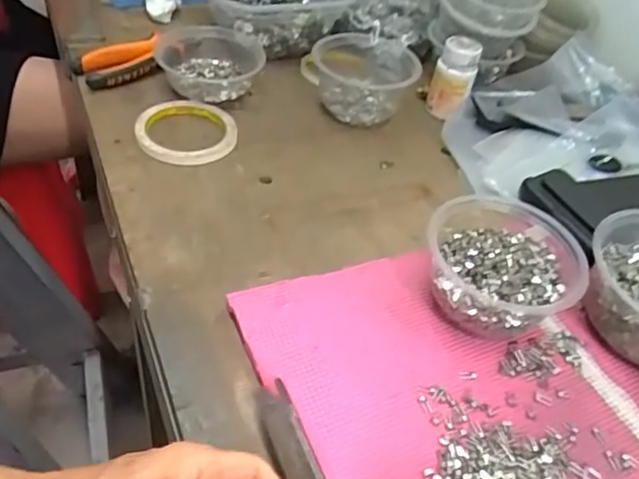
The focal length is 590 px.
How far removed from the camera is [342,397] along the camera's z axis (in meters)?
0.397

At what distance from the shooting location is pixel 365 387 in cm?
40.2

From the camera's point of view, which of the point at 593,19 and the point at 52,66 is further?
the point at 52,66

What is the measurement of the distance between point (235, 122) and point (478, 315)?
31.6cm

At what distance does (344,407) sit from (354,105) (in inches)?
14.78

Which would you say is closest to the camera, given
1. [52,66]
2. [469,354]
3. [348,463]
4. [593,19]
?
[348,463]

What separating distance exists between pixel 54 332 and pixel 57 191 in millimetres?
448

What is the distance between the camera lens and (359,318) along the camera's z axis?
44.0cm

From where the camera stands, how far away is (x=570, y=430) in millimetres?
398

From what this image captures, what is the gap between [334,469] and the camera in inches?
14.36

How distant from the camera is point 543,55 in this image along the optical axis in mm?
702

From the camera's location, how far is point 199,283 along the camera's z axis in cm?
46.6

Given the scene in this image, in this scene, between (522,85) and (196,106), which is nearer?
(196,106)

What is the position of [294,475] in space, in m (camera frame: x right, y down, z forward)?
(-0.015, 0.136, 0.341)

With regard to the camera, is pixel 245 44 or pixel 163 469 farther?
pixel 245 44

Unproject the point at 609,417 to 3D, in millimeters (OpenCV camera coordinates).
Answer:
(201, 123, 411)

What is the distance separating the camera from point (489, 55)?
68.4 centimetres

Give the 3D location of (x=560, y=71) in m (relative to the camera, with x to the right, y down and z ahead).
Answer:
(0.286, -0.200, 0.706)

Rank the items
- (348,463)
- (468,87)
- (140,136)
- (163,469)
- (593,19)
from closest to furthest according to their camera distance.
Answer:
(163,469) → (348,463) → (140,136) → (468,87) → (593,19)

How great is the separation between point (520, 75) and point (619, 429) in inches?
17.43

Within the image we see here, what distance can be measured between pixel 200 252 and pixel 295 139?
0.622 feet

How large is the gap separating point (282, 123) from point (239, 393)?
32.2cm

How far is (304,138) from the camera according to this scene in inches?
24.58
